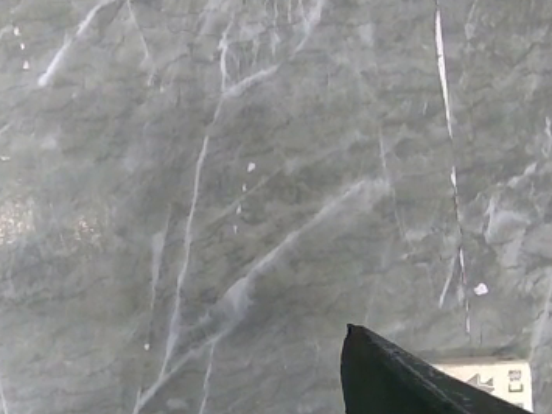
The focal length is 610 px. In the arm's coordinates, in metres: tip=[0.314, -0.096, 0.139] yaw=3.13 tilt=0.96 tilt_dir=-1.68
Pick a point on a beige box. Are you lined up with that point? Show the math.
Beige box: at (506, 380)
Going straight down, the gripper lands at: (136, 323)
Gap right in the image ≈ 0.170 m
Gap up in the image ≈ -0.024 m
Image right, in the arm's axes = (cos(yaw), sin(yaw)) = (cos(3.13), sin(3.13)) = (-1.000, 0.012)
Image up, in the arm's axes = (-sin(yaw), cos(yaw)) = (-0.012, -1.000)
Move = gap right × image right + gap up × image up = 0.170 × (-1.000, 0.012) + (-0.024) × (-0.012, -1.000) = (-0.170, 0.026) m
Goal = tip + move = (0.314, -0.096) + (-0.170, 0.026) = (0.144, -0.070) m
Distance to move = √((-0.170)² + 0.026²) = 0.172 m
Lined up (within 0.02 m)? 0.172 ≥ 0.02, so no
